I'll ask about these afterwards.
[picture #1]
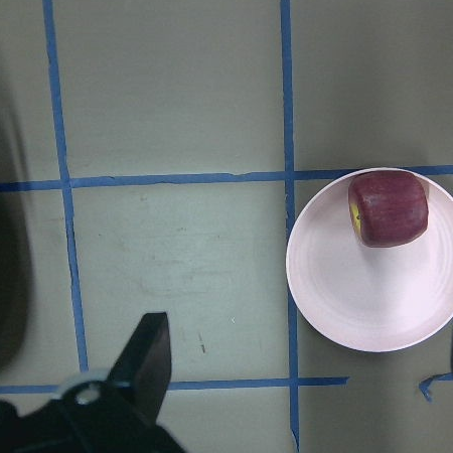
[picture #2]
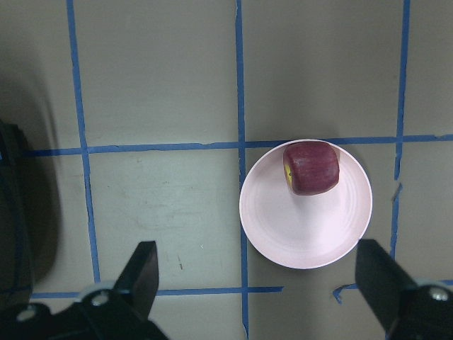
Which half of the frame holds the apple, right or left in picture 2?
right
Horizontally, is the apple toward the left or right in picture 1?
right
